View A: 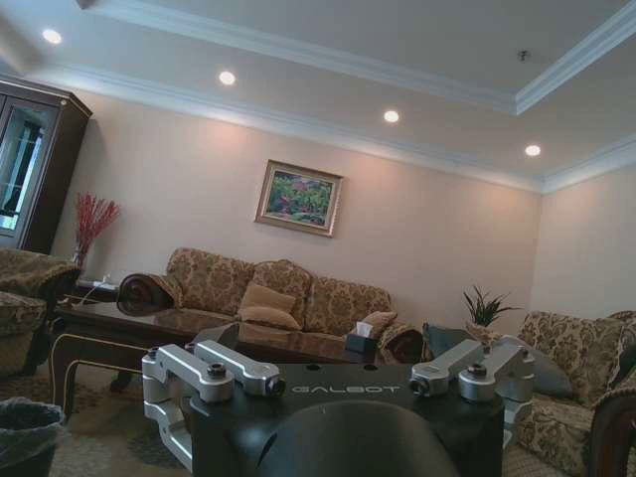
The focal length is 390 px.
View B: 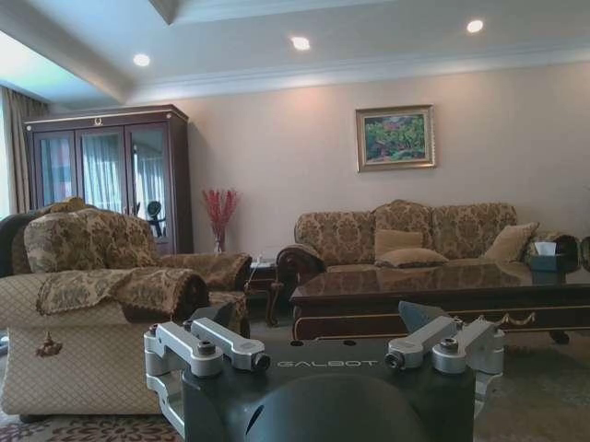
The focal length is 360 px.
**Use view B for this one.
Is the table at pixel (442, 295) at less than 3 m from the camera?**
Yes

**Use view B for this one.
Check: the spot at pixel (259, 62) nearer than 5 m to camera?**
Yes

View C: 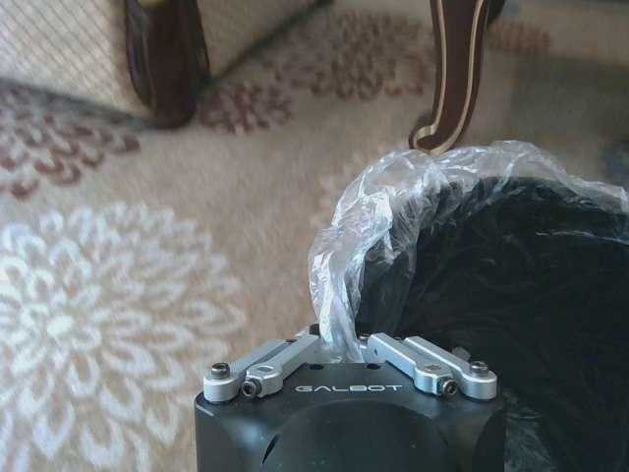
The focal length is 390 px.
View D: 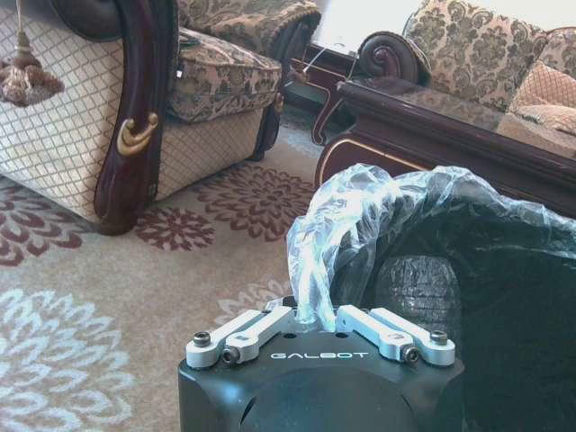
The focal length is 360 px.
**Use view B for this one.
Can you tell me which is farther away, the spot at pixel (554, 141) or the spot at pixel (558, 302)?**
The spot at pixel (554, 141)

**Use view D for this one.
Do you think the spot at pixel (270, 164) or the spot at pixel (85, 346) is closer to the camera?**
The spot at pixel (85, 346)

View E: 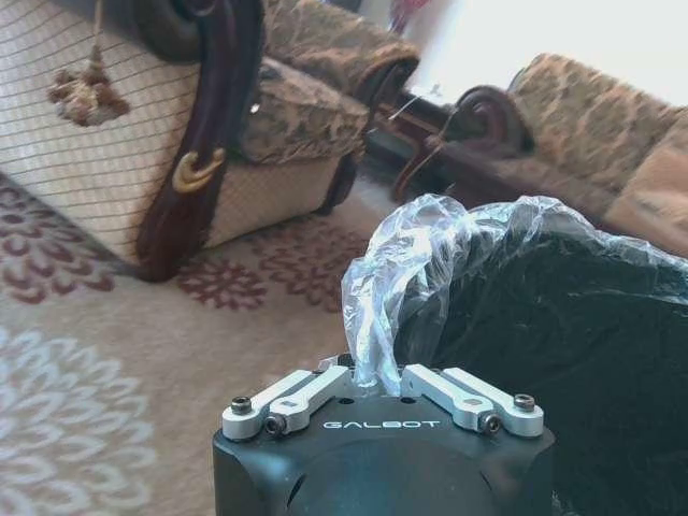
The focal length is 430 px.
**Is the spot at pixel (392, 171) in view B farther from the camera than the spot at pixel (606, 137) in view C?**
Yes

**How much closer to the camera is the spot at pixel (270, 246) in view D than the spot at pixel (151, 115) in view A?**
2.79 m

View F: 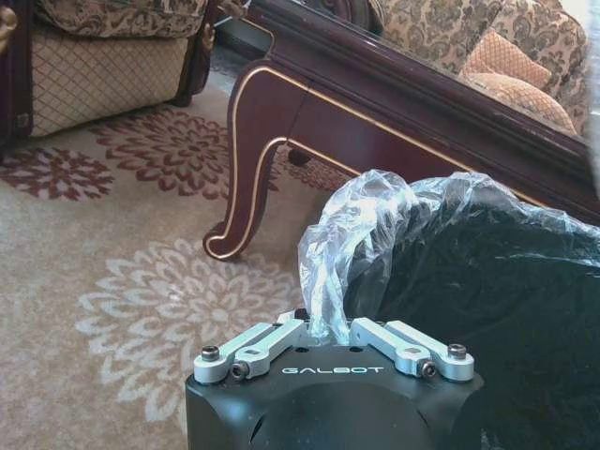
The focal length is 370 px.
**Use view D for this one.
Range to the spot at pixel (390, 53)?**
Approx. 1.68 m

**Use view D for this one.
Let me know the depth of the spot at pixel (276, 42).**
Approx. 1.26 m

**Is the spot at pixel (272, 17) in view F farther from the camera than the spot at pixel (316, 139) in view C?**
No

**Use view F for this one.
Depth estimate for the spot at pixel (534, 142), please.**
Approx. 0.54 m

